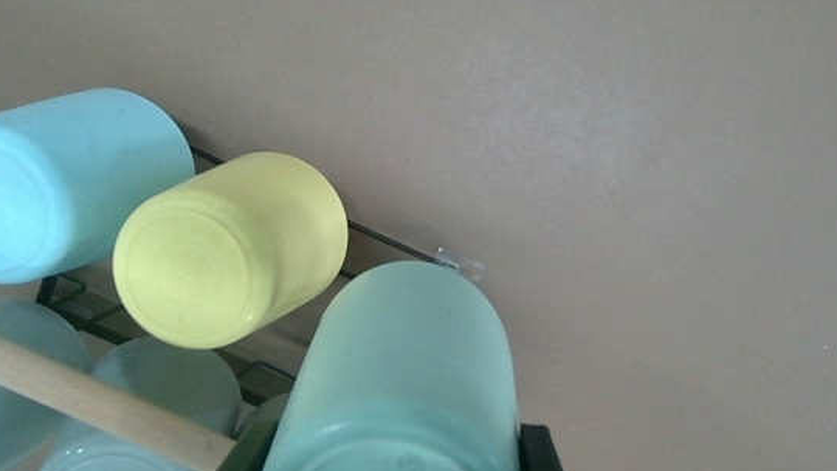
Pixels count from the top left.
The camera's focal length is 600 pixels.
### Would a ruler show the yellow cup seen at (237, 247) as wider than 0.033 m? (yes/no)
yes

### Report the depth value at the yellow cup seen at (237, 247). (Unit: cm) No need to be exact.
21 cm

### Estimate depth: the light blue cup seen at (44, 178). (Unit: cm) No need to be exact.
20 cm

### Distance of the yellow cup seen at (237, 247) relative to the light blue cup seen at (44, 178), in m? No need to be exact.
0.07 m

